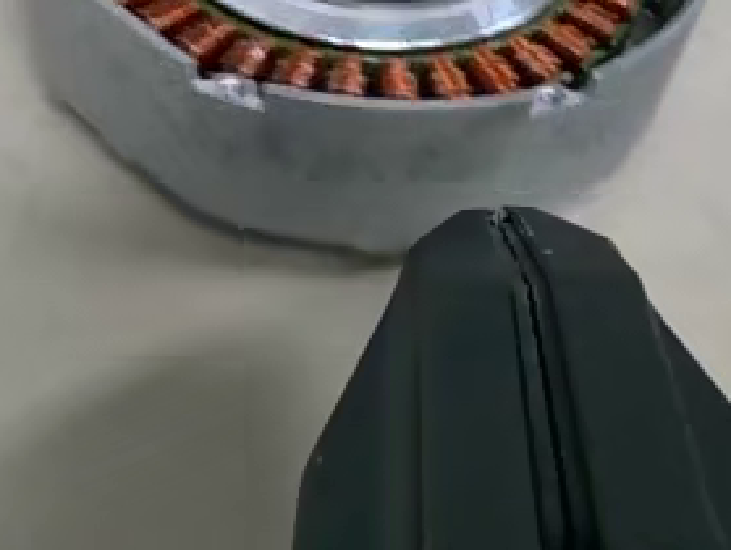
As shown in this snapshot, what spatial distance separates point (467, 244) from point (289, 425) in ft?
0.08

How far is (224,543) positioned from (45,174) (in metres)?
0.05

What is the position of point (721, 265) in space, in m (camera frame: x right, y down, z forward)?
(0.040, -0.001, 0.114)

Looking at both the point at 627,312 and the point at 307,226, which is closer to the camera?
the point at 627,312

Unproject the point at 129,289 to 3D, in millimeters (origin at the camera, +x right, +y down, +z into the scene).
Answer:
(-24, 1, 106)

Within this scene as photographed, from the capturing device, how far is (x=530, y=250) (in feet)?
0.28

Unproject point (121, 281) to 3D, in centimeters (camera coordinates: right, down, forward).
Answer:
(-2.5, 0.1, 10.6)

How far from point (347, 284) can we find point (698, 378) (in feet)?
0.15

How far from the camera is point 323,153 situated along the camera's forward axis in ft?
0.32

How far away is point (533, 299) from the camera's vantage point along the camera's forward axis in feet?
0.24

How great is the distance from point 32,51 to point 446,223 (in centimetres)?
5.9

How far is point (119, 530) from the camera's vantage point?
90mm

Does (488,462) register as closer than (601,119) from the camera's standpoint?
Yes

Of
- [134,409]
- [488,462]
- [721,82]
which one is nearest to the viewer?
[488,462]

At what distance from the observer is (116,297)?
0.344 feet

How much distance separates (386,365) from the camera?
0.241 ft

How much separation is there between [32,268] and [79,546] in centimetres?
3.1

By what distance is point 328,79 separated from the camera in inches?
4.12

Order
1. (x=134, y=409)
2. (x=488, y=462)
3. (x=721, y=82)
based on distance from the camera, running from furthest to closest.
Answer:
(x=721, y=82)
(x=134, y=409)
(x=488, y=462)

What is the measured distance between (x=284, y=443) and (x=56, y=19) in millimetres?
49

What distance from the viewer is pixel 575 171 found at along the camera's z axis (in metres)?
0.11

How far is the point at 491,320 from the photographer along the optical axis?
0.07 m

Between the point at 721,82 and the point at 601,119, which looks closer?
the point at 601,119
